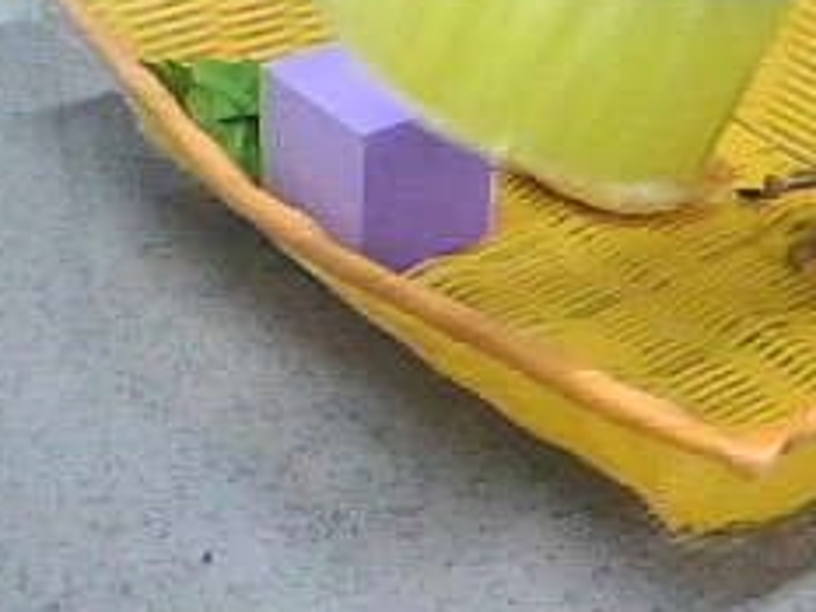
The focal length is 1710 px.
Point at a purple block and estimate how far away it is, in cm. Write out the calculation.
Pixel: (404, 194)
Opposite edges: (264, 86), (467, 242)
Apparent size = sqrt((467 - 264)^2 + (242 - 86)^2) = 256 px
Real size: about 8.9 cm
Distance from the camera = focal length * real size / apparent size = 1710 * 8.9 / 256 = 59.4 cm
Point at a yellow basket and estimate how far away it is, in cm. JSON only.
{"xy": [698, 368], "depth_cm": 56.4}
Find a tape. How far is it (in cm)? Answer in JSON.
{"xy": [590, 54], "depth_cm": 36.5}
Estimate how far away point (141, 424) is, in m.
0.55
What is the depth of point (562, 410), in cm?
47.9
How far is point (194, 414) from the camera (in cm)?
55.1
